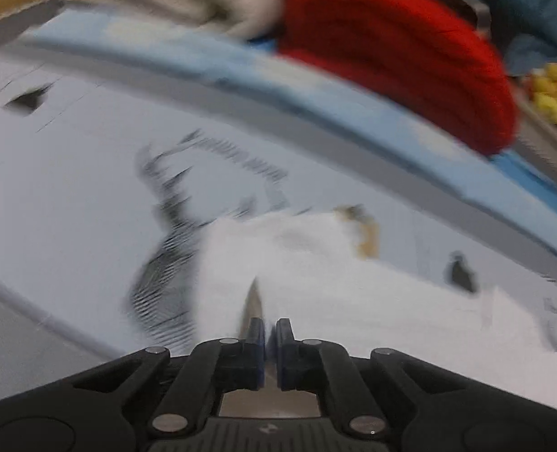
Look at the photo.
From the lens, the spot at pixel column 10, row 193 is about 248mm away.
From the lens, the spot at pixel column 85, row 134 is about 330mm away.
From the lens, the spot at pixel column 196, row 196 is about 325mm away.
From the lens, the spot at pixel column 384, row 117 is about 581mm away.
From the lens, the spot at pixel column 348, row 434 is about 56mm away.
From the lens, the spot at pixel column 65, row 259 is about 234mm away.
